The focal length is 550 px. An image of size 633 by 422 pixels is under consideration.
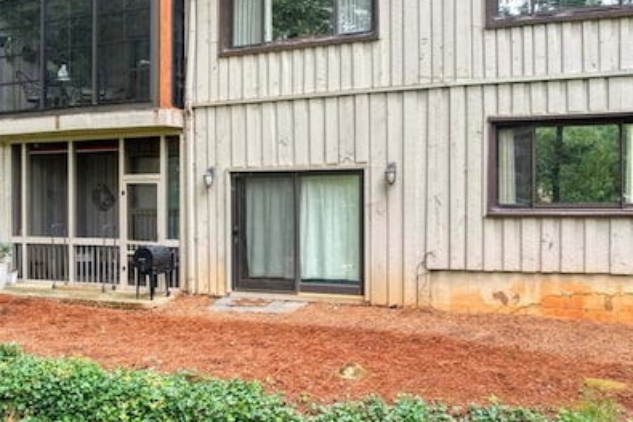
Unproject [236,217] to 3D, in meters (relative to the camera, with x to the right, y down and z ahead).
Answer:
(-1.32, 0.10, 8.87)

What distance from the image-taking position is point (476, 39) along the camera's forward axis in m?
7.61

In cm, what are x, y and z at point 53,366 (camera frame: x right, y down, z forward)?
(-221, 131, 450)

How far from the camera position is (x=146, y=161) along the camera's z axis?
31.2ft

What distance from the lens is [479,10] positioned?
7.60 m

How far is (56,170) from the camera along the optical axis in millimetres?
10145

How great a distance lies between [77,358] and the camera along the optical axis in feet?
16.5

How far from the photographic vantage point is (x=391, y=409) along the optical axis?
3.84m

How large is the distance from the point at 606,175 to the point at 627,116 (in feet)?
2.54

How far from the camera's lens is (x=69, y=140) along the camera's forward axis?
990 cm

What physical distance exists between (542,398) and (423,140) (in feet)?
14.1

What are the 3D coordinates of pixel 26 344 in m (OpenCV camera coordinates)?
(-3.29, 1.51, 6.05)

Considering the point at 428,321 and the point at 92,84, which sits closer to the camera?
the point at 428,321

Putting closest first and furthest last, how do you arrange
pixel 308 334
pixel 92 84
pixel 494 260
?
pixel 308 334 < pixel 494 260 < pixel 92 84

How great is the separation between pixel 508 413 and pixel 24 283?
9148mm

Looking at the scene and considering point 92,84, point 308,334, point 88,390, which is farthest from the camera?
point 92,84

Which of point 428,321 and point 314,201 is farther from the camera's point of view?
point 314,201

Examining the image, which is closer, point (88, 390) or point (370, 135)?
point (88, 390)

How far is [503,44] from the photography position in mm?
7509

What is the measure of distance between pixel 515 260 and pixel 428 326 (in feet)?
5.16

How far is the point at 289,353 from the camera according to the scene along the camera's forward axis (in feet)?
18.1

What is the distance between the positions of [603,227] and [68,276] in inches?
343

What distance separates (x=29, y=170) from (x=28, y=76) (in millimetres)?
1782
